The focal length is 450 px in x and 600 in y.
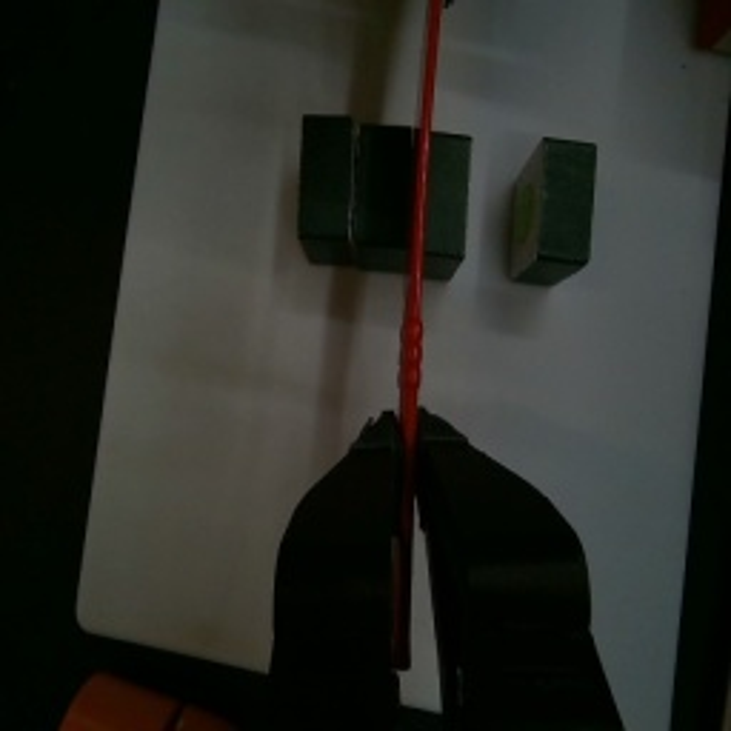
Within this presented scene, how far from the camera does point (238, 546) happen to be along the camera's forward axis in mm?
210

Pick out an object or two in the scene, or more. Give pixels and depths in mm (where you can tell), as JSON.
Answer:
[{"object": "joined blocks", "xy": [366, 187], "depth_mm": 180}, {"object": "knife", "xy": [424, 201]}, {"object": "single block", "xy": [558, 209], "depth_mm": 182}]

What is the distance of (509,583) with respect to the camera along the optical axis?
7.0 cm

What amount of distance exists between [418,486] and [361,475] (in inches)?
1.03

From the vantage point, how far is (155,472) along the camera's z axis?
211mm

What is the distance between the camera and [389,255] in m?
0.19

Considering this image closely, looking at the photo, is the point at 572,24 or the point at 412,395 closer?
the point at 412,395

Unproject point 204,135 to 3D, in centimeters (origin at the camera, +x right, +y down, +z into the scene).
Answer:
(-8.1, -8.6, 21.9)

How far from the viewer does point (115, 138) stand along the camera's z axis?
218 millimetres

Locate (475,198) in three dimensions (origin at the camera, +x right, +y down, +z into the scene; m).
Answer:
(0.053, -0.062, 0.220)

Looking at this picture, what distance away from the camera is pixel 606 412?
217 mm

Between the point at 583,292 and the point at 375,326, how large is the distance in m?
0.10

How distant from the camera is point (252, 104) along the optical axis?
0.724ft

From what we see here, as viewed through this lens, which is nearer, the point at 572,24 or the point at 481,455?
the point at 481,455

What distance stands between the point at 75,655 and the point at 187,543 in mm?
64

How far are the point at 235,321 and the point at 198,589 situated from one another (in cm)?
9.7

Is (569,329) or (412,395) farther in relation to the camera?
(569,329)

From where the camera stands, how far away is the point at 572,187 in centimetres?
18.2
